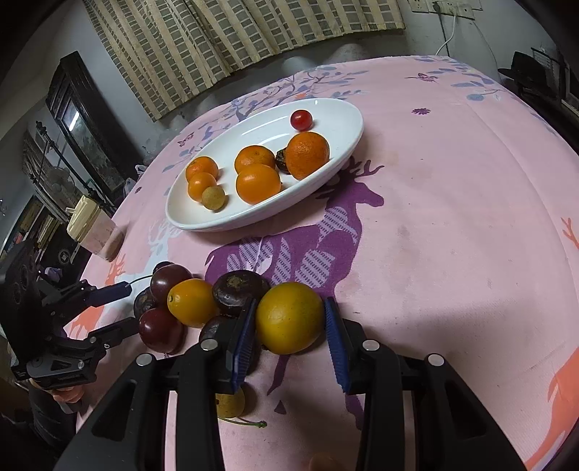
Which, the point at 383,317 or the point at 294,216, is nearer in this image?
the point at 383,317

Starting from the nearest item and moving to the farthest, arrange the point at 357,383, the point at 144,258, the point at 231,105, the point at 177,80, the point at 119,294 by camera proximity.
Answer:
the point at 357,383 → the point at 119,294 → the point at 144,258 → the point at 231,105 → the point at 177,80

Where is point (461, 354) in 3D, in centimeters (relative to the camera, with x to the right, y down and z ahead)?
(9.0, 5.7, 8.2)

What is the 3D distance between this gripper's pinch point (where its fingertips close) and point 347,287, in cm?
3.6

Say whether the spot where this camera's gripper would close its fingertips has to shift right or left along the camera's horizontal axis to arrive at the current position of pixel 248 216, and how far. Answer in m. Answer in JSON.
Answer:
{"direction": "left", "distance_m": 0.033}

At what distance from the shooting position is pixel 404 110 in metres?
0.229

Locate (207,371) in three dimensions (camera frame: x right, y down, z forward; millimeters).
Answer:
(-29, 43, 64)

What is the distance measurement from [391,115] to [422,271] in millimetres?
222

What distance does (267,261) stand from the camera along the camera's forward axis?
172 mm

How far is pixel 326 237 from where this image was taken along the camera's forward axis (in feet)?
0.536

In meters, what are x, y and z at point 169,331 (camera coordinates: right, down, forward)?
(-0.097, 0.068, 0.150)

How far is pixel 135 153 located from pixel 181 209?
1.617m

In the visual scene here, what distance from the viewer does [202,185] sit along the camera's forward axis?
233 millimetres

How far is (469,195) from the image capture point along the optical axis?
0.419 ft

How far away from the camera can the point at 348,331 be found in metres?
0.089

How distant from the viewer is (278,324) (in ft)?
0.340

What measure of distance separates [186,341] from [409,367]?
0.539 ft

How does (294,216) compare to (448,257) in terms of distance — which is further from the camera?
(294,216)

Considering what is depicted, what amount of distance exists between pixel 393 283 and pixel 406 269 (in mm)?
13

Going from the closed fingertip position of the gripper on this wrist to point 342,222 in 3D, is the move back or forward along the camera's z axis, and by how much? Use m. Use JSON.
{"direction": "forward", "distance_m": 0.035}

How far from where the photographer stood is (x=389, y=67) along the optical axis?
36.2cm

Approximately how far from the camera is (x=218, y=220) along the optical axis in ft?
0.540

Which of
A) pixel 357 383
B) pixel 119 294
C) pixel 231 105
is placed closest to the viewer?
pixel 357 383

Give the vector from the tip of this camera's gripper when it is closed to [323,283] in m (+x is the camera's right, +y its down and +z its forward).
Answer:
(0.020, -0.012, 0.014)

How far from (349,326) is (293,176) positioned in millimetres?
142

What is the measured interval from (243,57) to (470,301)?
1.042 m

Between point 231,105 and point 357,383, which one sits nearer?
point 357,383
